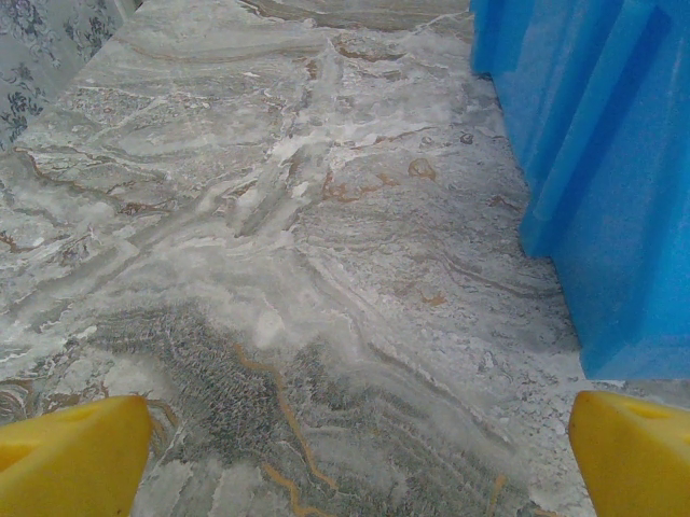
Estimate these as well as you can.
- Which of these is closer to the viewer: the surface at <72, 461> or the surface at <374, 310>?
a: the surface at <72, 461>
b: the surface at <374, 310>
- a
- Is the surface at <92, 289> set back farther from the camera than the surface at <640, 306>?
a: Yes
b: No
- a
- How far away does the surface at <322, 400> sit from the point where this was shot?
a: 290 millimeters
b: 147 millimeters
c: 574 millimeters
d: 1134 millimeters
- b
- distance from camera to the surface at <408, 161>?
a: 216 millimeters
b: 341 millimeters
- a
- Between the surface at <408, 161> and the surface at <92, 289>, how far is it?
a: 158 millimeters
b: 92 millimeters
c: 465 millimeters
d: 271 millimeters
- a
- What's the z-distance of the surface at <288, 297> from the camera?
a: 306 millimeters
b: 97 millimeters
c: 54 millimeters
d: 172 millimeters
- d
